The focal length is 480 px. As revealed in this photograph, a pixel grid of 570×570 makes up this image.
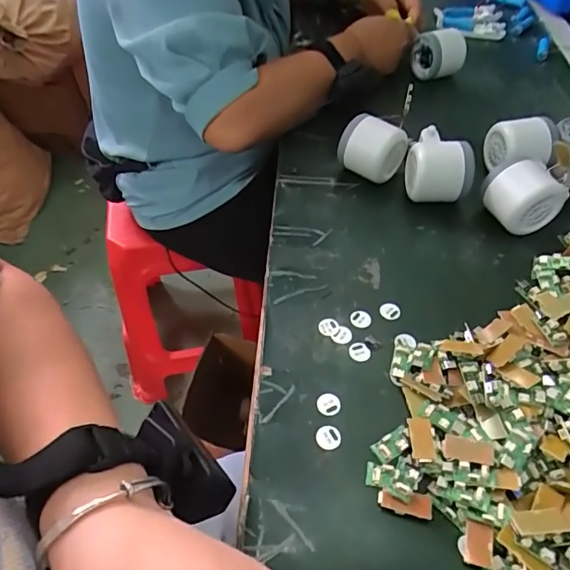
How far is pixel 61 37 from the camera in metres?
1.62

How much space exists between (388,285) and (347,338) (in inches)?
2.85

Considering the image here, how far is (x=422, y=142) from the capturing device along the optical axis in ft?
1.67

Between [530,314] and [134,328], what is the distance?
0.83m

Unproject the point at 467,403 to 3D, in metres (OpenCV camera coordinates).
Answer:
(0.134, 0.087, 0.351)

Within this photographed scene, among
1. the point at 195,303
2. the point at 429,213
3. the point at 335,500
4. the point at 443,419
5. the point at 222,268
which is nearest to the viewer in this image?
the point at 335,500

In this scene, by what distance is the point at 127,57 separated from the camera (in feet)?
1.89

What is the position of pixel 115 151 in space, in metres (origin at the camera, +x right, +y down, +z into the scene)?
(-0.270, -0.212, 0.761)

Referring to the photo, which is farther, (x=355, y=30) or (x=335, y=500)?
(x=355, y=30)

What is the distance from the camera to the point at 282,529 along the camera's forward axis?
0.958ft

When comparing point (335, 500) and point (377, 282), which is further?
point (377, 282)

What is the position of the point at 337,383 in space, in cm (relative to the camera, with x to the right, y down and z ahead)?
(4.0, 7.6, 36.6)

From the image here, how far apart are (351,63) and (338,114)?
0.06m

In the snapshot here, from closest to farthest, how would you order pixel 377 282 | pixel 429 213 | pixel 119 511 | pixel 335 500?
1. pixel 119 511
2. pixel 335 500
3. pixel 377 282
4. pixel 429 213

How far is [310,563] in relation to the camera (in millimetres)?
281

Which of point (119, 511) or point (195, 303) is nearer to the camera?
point (119, 511)

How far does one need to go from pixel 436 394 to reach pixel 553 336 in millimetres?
111

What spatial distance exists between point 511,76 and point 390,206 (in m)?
0.45

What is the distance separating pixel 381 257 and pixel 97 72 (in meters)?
0.49

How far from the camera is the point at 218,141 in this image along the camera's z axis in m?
0.60

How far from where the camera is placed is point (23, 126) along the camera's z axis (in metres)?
1.82

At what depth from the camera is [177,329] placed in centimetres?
135.9

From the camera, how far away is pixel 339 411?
1.148 feet
